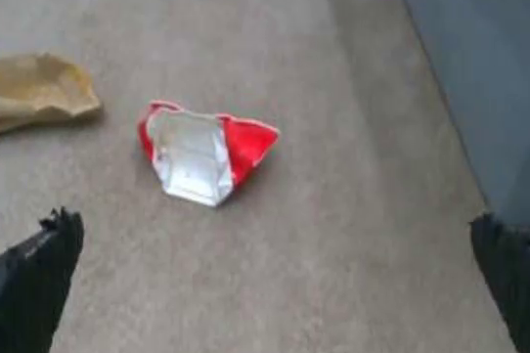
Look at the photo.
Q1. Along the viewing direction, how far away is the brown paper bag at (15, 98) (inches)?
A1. Around 21.5 in.

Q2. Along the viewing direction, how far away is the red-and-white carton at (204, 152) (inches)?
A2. Around 19.6 in.

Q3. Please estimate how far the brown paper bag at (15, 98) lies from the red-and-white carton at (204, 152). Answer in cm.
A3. Around 23.5 cm.

